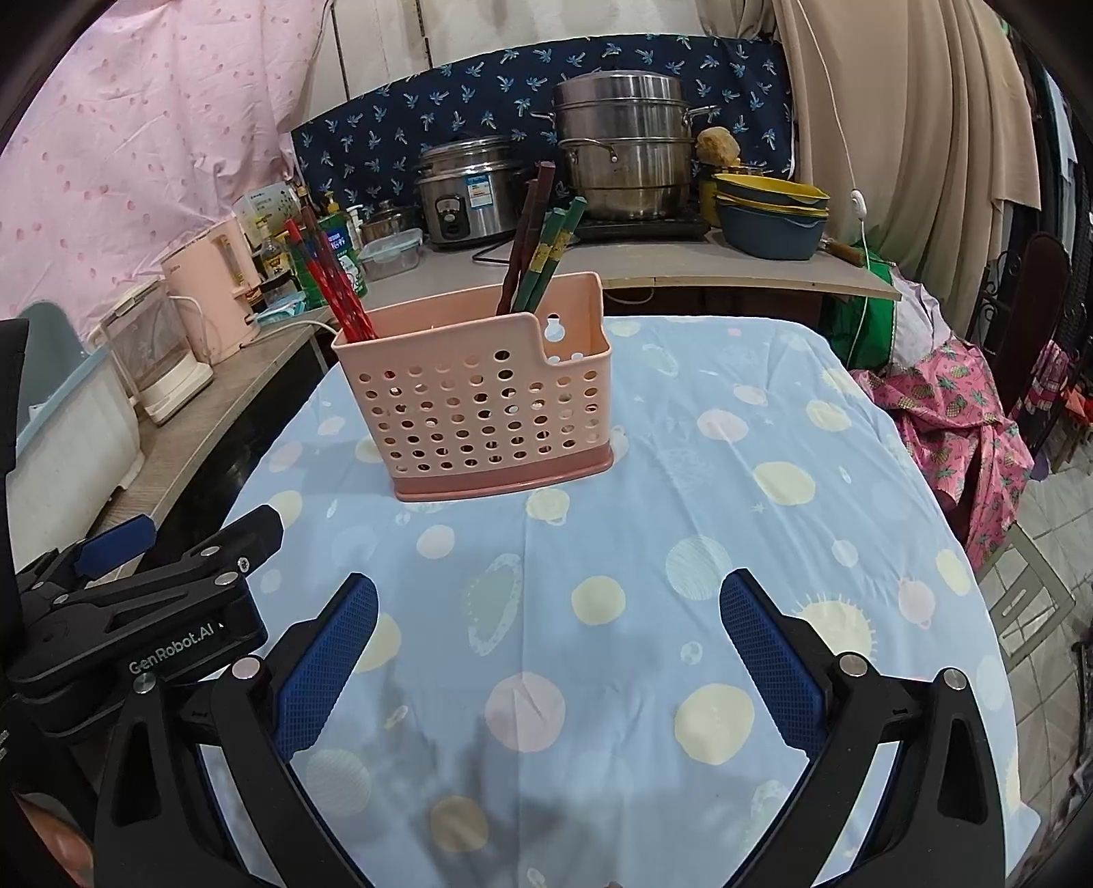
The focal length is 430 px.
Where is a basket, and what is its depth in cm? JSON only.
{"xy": [472, 402], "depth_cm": 28.2}
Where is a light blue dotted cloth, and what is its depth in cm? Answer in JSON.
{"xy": [548, 710], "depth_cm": 20.9}
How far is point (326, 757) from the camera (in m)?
0.19
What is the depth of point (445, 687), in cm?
22.4
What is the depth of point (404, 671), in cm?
23.3
